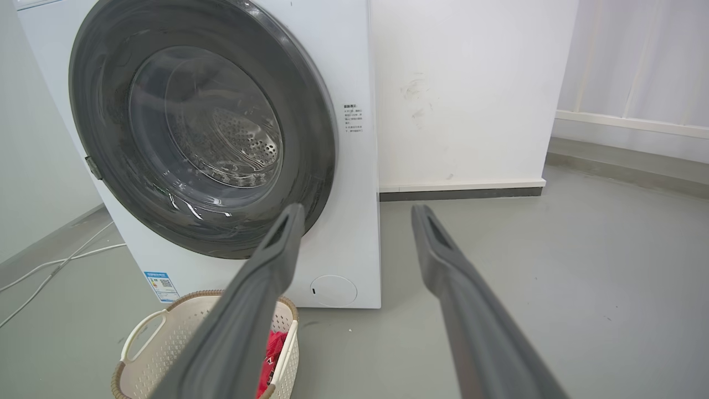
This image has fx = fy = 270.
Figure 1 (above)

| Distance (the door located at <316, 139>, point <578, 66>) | 1485 mm |
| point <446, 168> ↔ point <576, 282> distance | 563 mm |
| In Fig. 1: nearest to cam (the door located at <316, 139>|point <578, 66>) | the door located at <316, 139> |
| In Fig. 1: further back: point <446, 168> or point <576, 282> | point <446, 168> |
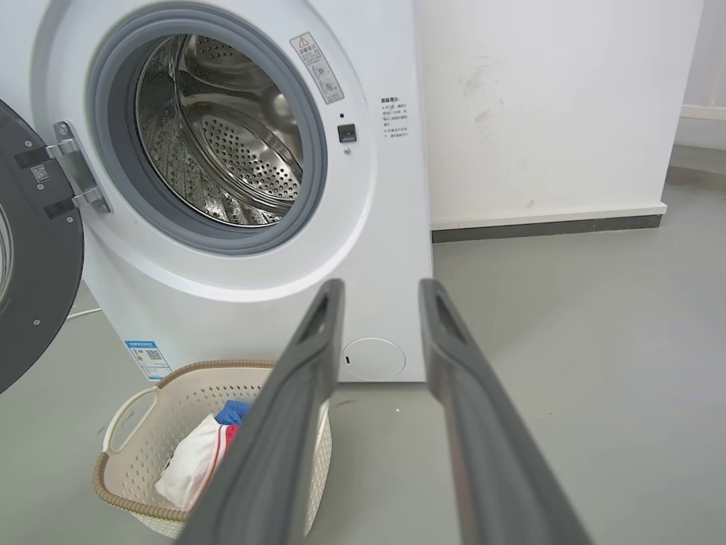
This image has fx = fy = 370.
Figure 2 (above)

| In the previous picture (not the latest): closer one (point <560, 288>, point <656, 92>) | point <560, 288> |
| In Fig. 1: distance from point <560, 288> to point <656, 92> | 1122 mm |
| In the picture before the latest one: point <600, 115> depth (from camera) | 1294 mm |
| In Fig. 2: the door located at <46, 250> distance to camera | 523 mm |
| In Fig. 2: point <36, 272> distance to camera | 516 mm |
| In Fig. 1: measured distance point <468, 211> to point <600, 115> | 916 mm |
